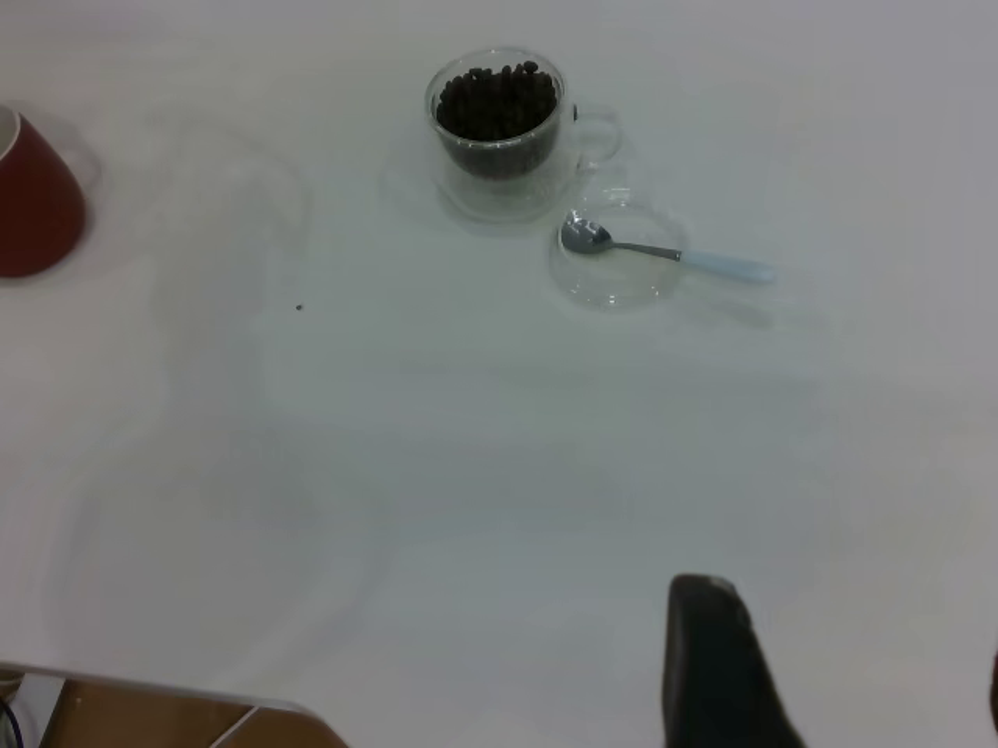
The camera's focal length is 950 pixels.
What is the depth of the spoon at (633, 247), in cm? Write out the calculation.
Actual span ≈ 13.0 cm
Endpoints: (560, 228), (762, 283)
Apparent span = √((762 − 560)² + (283 − 228)²) = 209 px
Depth = focal length × actual span ÷ apparent span = 950 × 13.0 ÷ 209 = 59.1 cm
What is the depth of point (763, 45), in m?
0.682
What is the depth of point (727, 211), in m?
0.608
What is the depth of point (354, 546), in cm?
51.3
